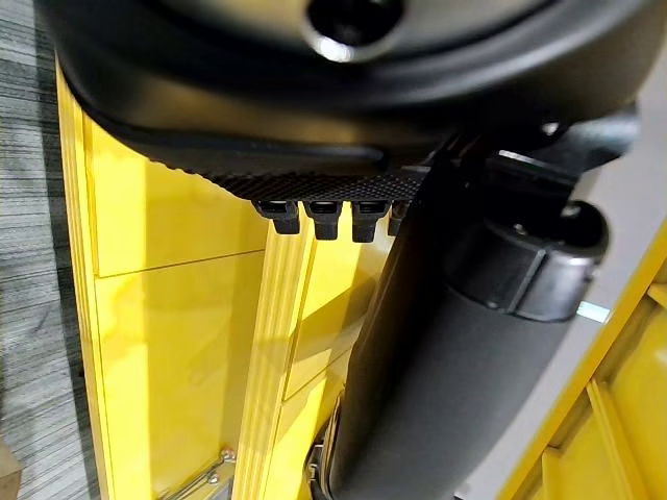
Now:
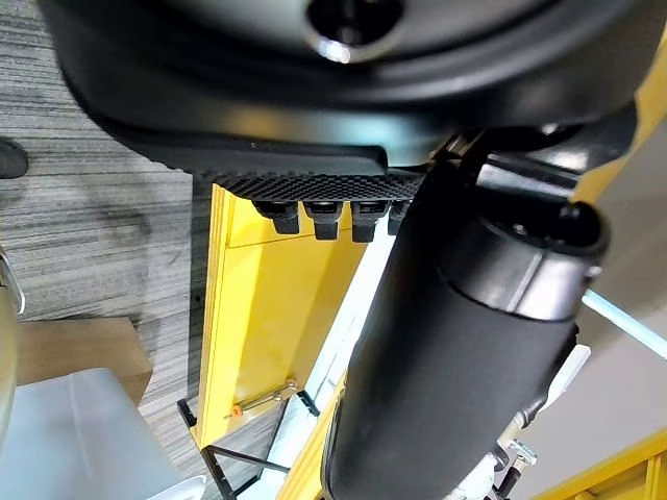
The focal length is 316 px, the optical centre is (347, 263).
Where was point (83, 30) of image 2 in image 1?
on the gripper
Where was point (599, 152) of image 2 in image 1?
on the gripper
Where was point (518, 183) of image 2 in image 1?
moved
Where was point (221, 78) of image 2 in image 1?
on the gripper
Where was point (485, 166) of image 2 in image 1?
moved
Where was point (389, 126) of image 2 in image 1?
moved
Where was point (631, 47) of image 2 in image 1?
on the gripper
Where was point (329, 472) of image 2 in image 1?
on the gripper
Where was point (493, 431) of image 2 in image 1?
on the gripper
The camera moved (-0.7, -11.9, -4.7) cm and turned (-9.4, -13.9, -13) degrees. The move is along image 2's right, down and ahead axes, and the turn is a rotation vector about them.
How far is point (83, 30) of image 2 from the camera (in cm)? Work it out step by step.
In image 1: it moves with the camera, so can't triangulate
Estimated depth ~ 4.0 cm
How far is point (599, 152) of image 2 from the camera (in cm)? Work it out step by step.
In image 1: it moves with the camera, so can't triangulate
Estimated depth ~ 5.0 cm
